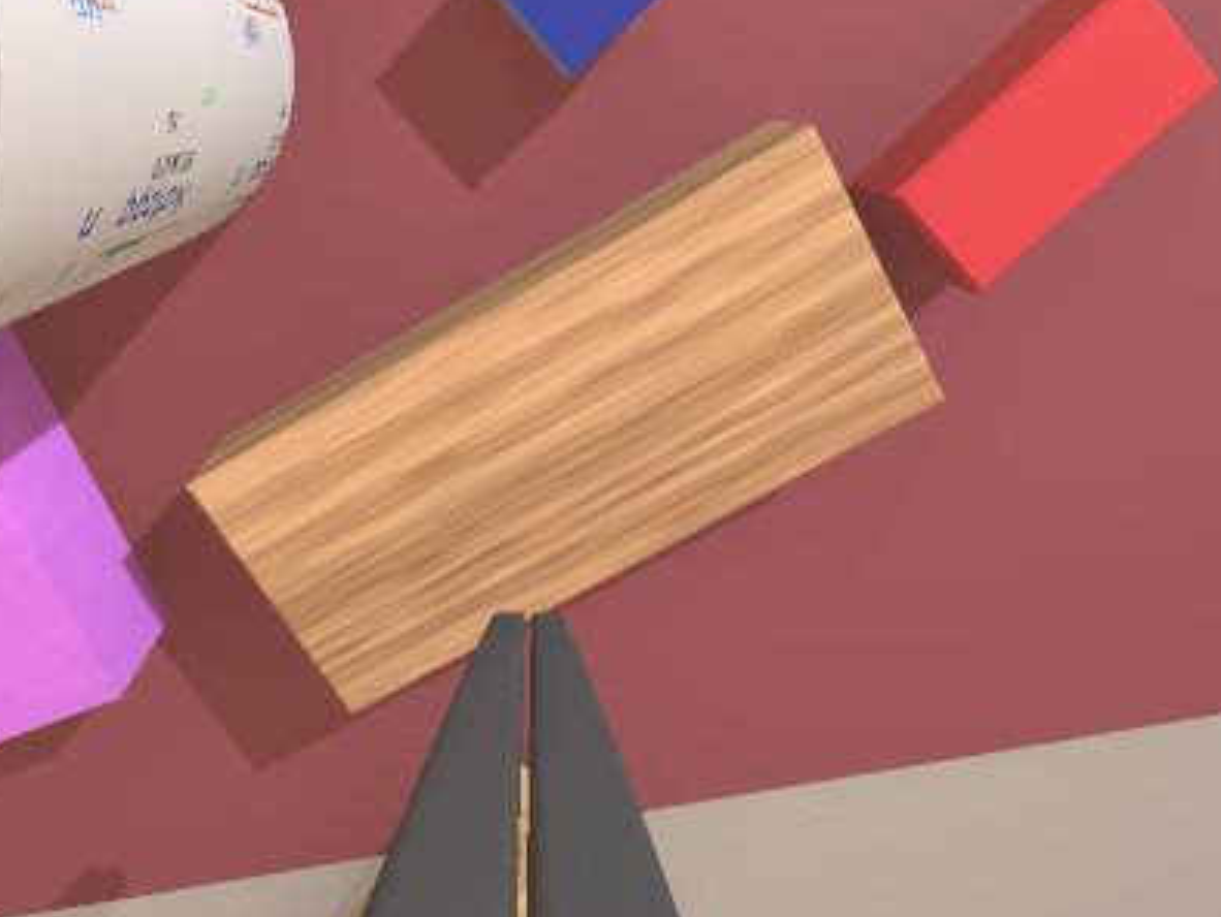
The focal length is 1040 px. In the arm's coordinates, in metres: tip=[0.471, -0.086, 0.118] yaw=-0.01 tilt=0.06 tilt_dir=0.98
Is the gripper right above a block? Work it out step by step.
Block: pixel (571, 416)
Going straight down, the gripper lands at: (519, 433)
Error right in the image ~ 0.009 m
Error up in the image ~ 0.003 m
Image right, in the arm's axes = (cos(yaw), sin(yaw)) = (cos(-0.01), sin(-0.01)) = (1.000, -0.010)
Image up, in the arm's axes = (-sin(yaw), cos(yaw)) = (0.010, 1.000)
Move = error right * image right + error up * image up = 0.009 * (1.000, -0.010) + 0.003 * (0.010, 1.000) = (0.009, 0.003) m
New position = tip + move = (0.471, -0.086) + (0.009, 0.003) = (0.480, -0.083) m
Length of the move = sqrt(0.009**2 + 0.003**2) = 0.009 m
Lined up (within 0.02 m)? 0.009 < 0.02, so yes
